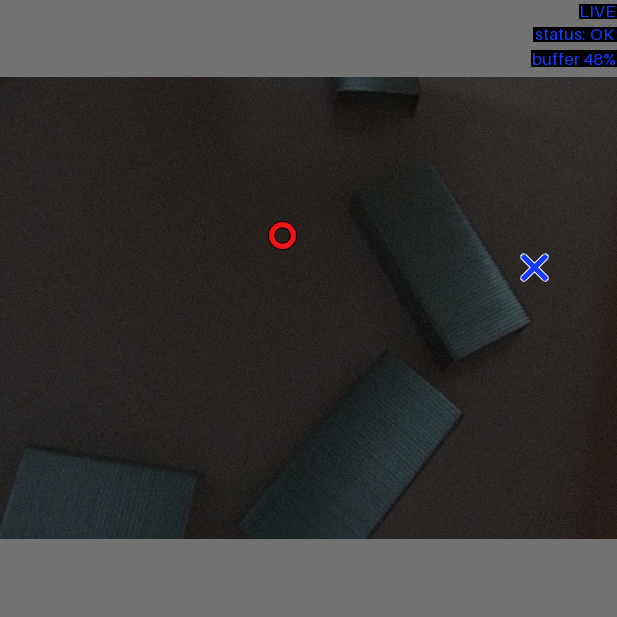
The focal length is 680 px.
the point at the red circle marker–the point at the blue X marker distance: 3.6 cm.
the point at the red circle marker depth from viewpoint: 9.5 cm.
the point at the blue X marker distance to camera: 9.4 cm.
